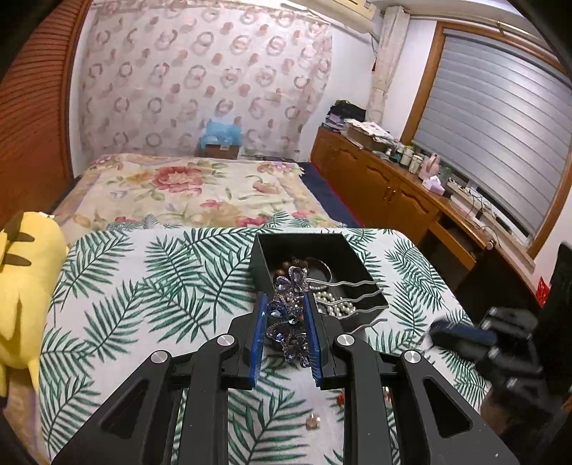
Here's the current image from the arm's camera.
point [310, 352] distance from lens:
8.4 centimetres
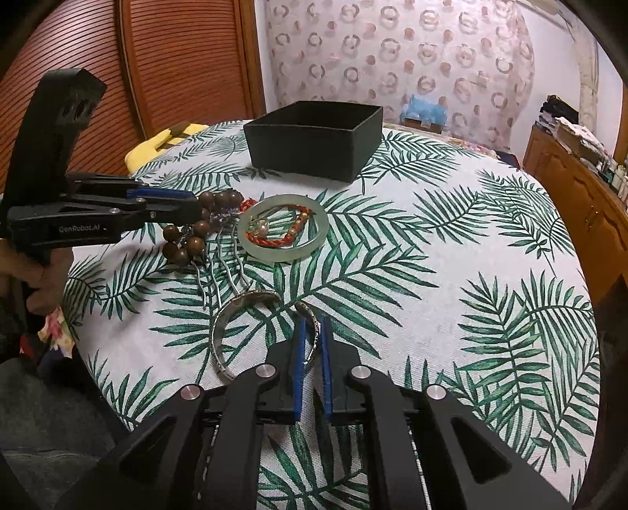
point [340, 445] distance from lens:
9.0 centimetres
